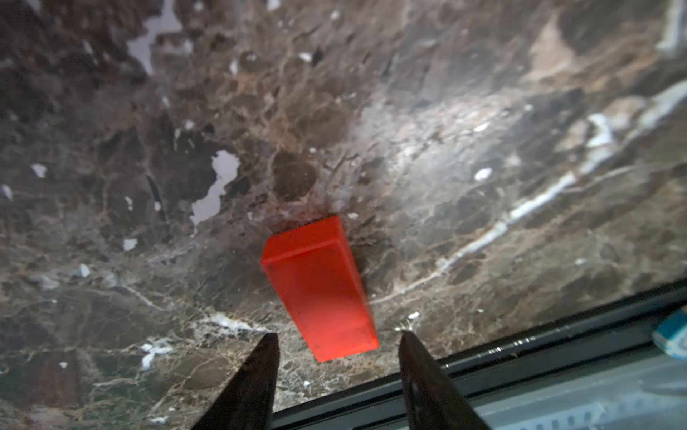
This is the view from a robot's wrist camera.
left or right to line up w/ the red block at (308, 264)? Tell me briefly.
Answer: Left!
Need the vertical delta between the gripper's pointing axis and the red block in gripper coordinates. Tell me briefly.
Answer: Should be 0.034 m up.
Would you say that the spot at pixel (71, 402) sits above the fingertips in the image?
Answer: No.
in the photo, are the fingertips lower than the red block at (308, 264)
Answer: Yes.
